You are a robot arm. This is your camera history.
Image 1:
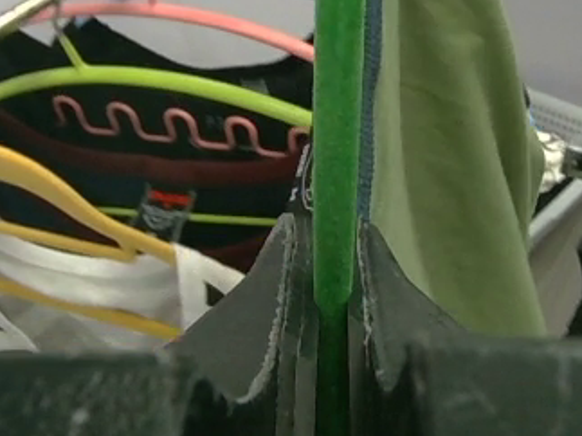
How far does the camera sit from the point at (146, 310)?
0.41 m

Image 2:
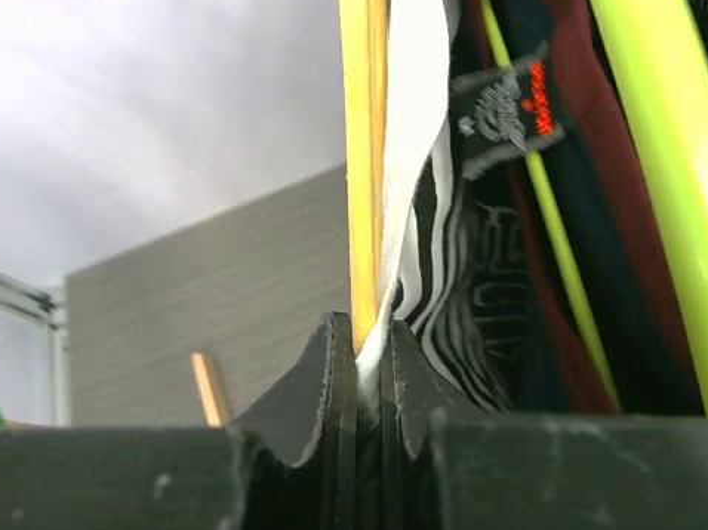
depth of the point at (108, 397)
0.67 m

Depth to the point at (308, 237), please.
0.68 m

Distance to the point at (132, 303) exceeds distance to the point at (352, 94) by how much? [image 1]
0.32 m

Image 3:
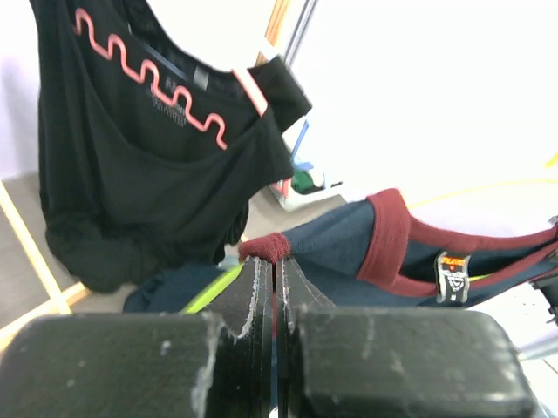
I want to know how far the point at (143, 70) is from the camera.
0.39 m

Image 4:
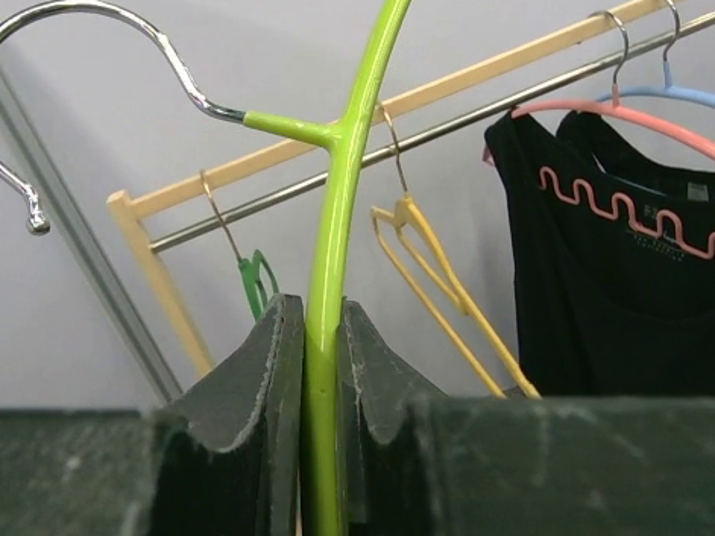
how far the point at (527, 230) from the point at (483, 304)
0.27 m

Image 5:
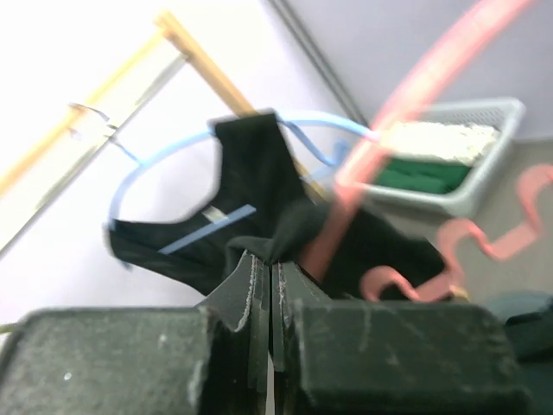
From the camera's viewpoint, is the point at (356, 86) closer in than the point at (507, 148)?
No

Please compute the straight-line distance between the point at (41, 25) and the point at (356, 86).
0.69 m

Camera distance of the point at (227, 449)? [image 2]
0.03 m

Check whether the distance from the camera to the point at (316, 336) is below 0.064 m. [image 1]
No

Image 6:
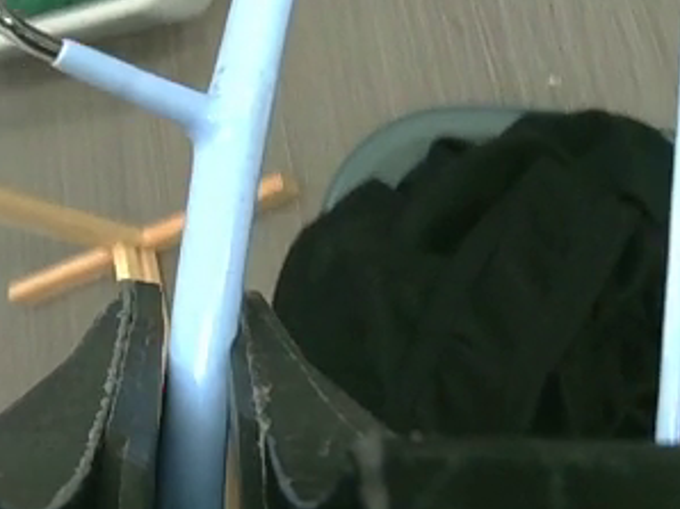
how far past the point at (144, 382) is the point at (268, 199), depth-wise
0.54 m

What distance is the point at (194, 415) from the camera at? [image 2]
0.63 m

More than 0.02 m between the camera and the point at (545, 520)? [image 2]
Yes

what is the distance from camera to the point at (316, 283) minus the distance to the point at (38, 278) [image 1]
-0.35 m

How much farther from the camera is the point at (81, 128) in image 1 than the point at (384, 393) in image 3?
0.52 m

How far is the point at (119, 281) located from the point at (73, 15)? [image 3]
0.42 m

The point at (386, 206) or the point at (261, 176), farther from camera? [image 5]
The point at (386, 206)

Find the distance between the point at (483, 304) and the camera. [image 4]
0.92 m

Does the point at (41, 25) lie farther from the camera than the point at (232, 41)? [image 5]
No

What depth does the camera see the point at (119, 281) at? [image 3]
0.61 m

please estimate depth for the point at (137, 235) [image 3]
0.63 m

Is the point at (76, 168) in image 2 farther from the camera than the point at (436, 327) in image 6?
Yes

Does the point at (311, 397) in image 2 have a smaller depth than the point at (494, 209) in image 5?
Yes

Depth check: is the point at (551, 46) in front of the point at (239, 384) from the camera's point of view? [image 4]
No

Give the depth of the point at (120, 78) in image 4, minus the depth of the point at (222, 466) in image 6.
0.60 m

